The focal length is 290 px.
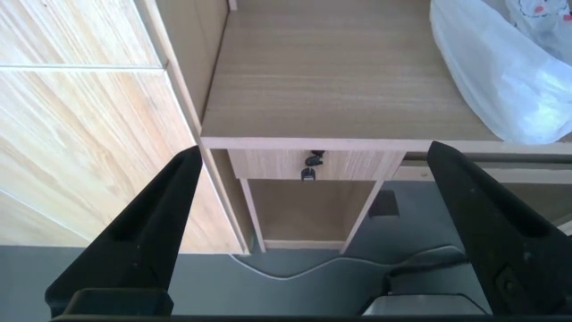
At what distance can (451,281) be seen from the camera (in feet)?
3.300

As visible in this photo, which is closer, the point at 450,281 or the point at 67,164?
the point at 67,164

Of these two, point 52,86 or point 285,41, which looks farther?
point 285,41

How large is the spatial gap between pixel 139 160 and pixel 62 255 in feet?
2.974

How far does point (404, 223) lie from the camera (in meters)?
1.119

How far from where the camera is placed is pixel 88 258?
7.5 centimetres

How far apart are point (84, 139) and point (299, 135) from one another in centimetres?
32.9

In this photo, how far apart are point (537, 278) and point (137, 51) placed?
1.189 feet

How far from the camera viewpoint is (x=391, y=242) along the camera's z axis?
1077 millimetres

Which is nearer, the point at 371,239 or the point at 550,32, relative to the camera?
the point at 550,32

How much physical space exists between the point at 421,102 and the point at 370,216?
732 millimetres

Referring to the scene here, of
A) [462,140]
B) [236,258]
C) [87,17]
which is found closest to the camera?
[87,17]

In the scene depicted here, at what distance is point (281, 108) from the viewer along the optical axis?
45.4cm

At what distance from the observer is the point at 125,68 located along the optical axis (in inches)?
13.16

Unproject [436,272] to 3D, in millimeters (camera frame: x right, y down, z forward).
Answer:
(519, 358, 1021)

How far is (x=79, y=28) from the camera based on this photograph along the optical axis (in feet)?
0.964

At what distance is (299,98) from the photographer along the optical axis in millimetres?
466

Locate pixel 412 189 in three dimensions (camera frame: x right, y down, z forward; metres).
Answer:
(0.517, 0.085, 1.212)

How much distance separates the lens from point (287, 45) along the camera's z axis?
54.1 centimetres

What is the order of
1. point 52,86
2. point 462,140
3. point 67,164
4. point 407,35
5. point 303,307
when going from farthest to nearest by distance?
point 303,307, point 407,35, point 67,164, point 462,140, point 52,86

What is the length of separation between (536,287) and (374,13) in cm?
64.3

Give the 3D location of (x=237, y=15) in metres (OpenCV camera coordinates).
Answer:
(-0.098, -0.306, 0.589)

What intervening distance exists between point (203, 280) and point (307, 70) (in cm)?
80.8
